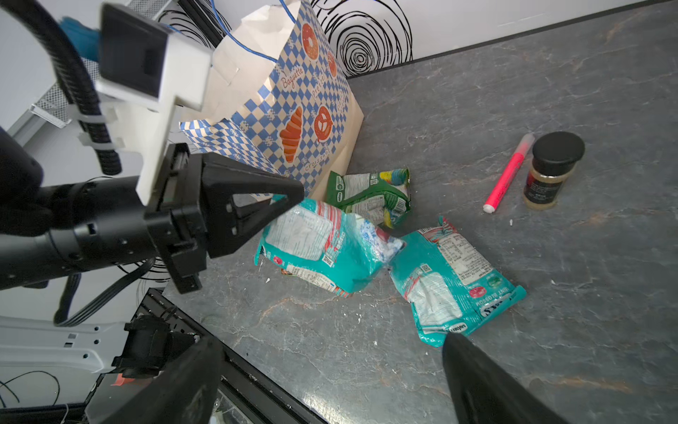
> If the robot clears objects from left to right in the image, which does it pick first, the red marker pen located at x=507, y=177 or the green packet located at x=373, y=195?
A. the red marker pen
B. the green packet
B. the green packet
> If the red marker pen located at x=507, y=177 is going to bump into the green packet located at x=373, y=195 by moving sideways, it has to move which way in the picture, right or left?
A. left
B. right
A. left
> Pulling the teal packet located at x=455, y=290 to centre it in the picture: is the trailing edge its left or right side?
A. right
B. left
A. right
